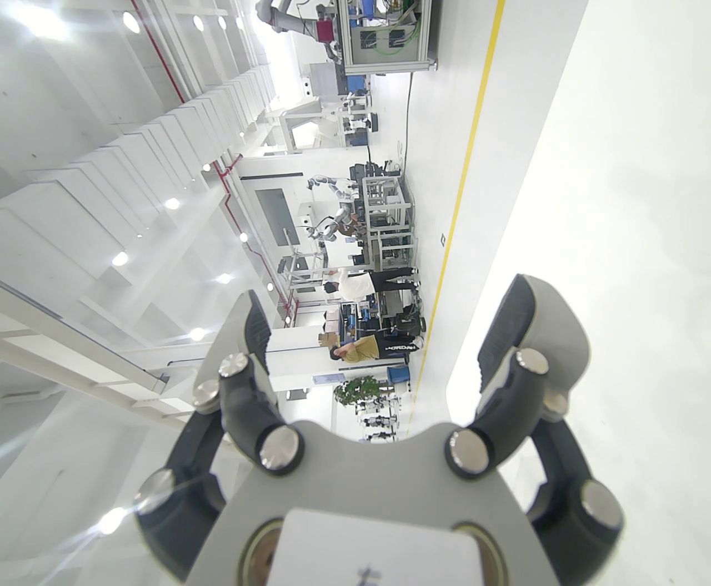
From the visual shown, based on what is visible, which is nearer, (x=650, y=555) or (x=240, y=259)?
(x=650, y=555)

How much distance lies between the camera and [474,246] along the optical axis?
2.064 metres

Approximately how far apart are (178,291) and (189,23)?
17.823 feet

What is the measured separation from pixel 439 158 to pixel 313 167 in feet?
16.386

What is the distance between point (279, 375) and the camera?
5648 mm

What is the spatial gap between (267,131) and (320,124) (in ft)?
4.949

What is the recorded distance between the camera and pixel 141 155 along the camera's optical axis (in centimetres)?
362.4

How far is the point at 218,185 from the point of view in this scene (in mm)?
5799

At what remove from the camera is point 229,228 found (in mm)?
6355

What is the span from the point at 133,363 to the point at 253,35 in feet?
25.266

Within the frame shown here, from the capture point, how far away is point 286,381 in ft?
19.079

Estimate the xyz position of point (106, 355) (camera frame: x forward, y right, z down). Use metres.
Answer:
(3.940, -4.310, 1.307)

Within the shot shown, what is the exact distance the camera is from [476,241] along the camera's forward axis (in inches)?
79.53

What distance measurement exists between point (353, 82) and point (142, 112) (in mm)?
4490

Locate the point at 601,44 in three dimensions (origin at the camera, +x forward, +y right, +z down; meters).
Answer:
(0.232, 0.211, -0.217)

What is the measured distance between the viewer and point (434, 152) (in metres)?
2.863

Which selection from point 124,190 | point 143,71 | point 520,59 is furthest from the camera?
point 143,71

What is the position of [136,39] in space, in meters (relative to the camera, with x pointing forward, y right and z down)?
(4.159, -4.079, -3.976)

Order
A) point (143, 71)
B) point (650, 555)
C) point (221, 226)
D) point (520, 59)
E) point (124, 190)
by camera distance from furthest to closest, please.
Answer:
point (221, 226), point (143, 71), point (124, 190), point (520, 59), point (650, 555)

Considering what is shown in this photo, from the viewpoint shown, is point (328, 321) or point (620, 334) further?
point (328, 321)

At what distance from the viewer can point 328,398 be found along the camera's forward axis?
7.340 meters

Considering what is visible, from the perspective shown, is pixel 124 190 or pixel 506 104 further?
pixel 124 190

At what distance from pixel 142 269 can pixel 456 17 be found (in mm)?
5663
